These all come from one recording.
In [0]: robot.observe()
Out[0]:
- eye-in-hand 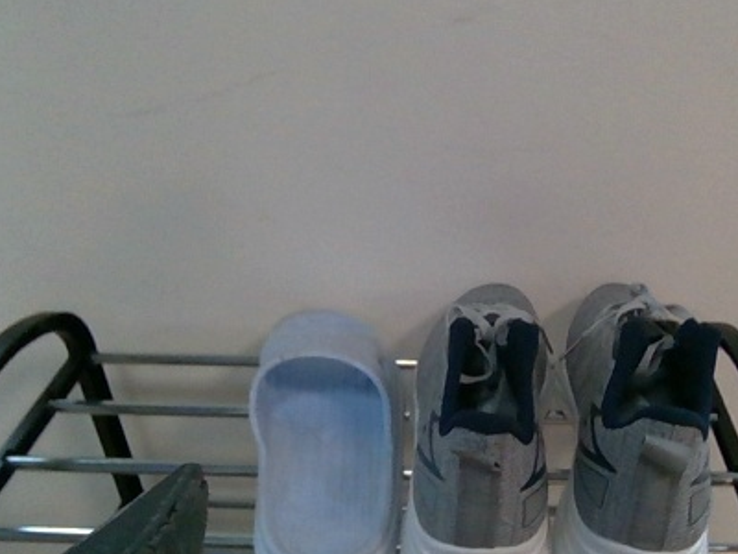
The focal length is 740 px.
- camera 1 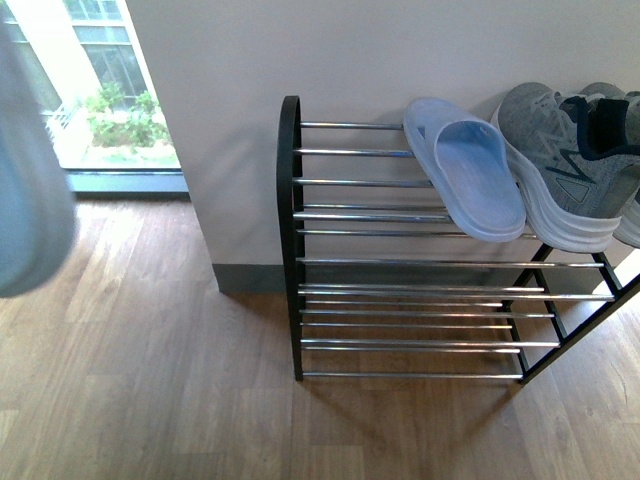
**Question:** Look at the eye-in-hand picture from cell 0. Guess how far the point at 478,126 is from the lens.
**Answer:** 19.1 in

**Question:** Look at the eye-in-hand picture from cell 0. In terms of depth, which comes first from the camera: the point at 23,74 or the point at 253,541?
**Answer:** the point at 253,541

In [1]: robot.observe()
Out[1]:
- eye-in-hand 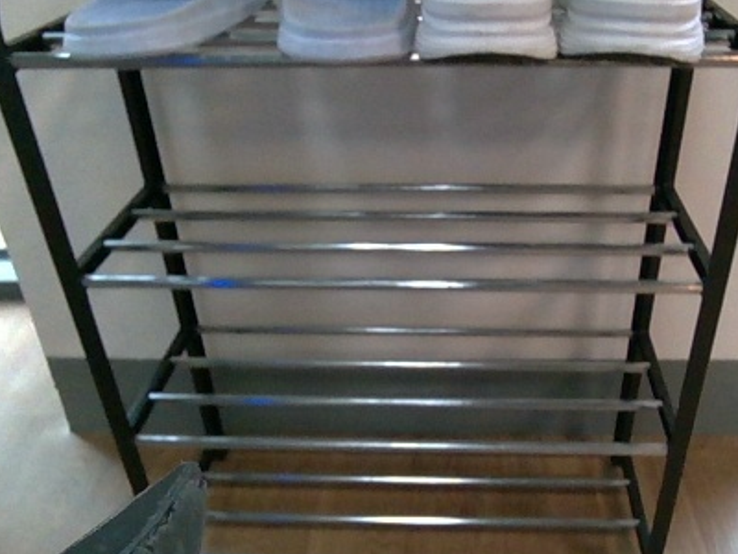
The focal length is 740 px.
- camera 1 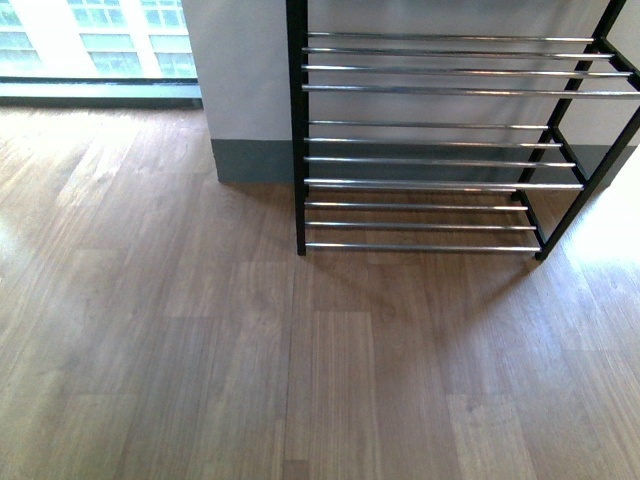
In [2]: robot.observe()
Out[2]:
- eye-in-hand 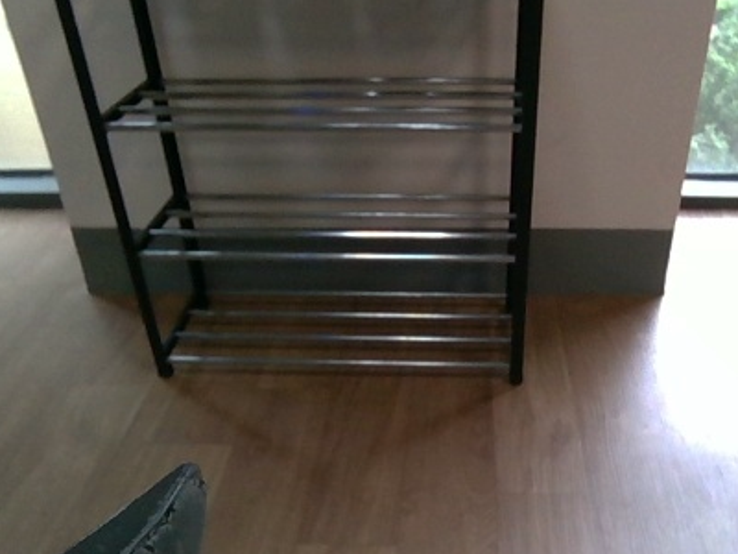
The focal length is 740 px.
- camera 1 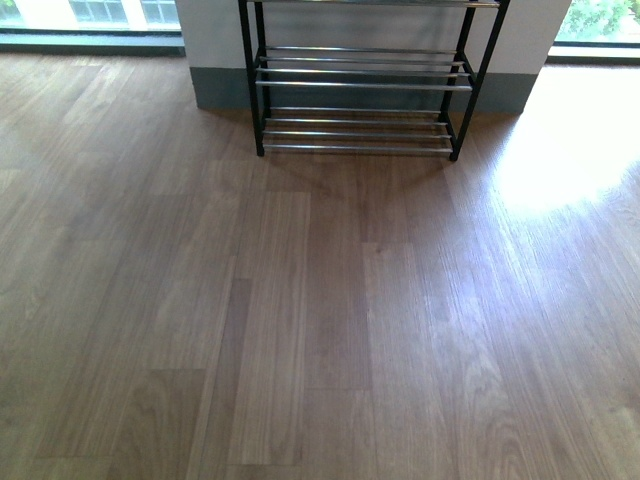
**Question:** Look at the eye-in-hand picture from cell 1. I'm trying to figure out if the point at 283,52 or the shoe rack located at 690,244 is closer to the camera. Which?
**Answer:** the point at 283,52

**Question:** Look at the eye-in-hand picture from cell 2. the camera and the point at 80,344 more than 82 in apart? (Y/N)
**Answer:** N

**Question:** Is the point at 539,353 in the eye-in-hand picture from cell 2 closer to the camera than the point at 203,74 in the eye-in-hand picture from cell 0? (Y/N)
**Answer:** N

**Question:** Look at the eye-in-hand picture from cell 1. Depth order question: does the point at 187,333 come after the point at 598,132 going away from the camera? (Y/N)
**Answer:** Y

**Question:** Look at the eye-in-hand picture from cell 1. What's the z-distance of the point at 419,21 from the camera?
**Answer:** 18.2 in

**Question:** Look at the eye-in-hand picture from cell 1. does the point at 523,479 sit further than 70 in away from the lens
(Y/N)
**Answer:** N

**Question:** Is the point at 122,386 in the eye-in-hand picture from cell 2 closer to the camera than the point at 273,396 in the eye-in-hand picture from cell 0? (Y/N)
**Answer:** N

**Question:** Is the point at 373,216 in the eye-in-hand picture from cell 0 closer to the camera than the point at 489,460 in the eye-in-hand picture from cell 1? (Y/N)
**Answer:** Y

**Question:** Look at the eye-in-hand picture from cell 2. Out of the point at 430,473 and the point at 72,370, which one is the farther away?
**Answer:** the point at 72,370

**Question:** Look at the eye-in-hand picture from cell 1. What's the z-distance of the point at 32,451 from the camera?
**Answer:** 36.1 in

